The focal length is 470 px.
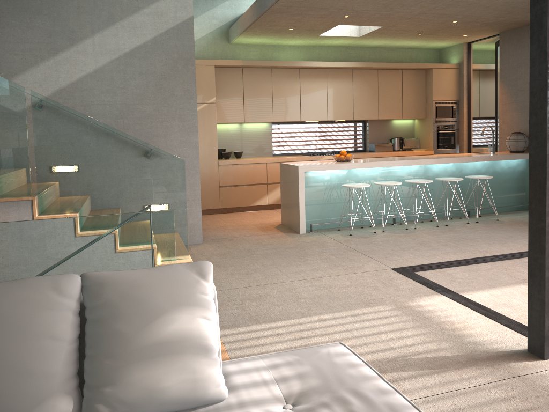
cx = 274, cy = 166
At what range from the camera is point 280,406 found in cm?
169

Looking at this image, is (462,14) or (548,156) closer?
(548,156)

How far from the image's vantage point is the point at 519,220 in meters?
6.72

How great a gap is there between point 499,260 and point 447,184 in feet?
7.89

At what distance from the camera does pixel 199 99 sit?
25.5 feet

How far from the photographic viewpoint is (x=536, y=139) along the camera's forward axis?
8.78 ft

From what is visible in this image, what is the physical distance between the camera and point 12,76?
16.9ft

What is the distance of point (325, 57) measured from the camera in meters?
9.05

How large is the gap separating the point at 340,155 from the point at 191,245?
250 cm

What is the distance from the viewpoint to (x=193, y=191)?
5795 mm

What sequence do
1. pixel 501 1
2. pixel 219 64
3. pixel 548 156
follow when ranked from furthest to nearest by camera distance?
pixel 219 64 → pixel 501 1 → pixel 548 156

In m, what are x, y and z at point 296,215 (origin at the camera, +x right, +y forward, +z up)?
(0.30, 6.33, -0.66)

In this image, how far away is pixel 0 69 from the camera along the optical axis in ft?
16.8

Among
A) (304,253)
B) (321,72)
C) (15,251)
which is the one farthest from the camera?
(321,72)

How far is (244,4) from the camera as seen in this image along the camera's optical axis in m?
8.52

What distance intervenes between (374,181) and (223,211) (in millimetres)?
2714

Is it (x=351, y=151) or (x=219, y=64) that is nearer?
(x=219, y=64)

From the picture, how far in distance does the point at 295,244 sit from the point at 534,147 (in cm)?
339

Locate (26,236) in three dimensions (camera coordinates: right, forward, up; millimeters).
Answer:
(-1121, 2142, -317)

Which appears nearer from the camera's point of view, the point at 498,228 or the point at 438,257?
the point at 438,257

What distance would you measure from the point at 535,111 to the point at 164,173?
304 centimetres

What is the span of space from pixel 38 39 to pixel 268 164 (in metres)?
4.12

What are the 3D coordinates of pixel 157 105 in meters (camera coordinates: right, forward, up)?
(-1.39, 5.61, 0.71)
